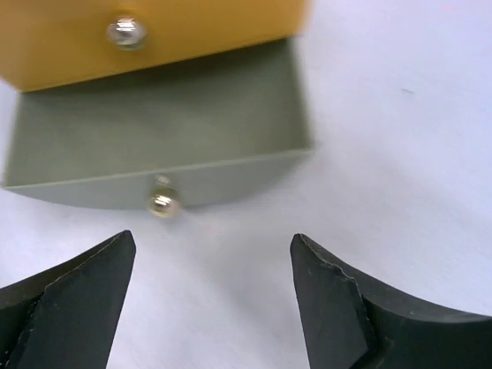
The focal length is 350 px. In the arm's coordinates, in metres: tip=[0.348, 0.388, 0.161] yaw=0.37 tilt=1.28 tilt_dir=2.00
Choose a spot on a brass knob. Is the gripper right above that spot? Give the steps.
Brass knob: at (126, 33)
Spot straight below the gripper: (250, 290)
Offset right in the image ~ -0.054 m
Offset up in the image ~ 0.128 m
Image right, in the arm's axes = (cos(yaw), sin(yaw)) = (cos(0.37), sin(0.37)) = (0.932, 0.362)
Image up, in the arm's axes = (-sin(yaw), cos(yaw)) = (-0.362, 0.932)
Move = offset right * image right + offset up * image up = -0.054 * (0.932, 0.362) + 0.128 * (-0.362, 0.932) = (-0.097, 0.100) m
Target = tip + move = (0.348, 0.388) + (-0.097, 0.100) = (0.251, 0.488) m
Length of the move = sqrt((-0.097)**2 + 0.100**2) = 0.139 m
Lined up (within 0.02 m)? 0.139 >= 0.02, so no
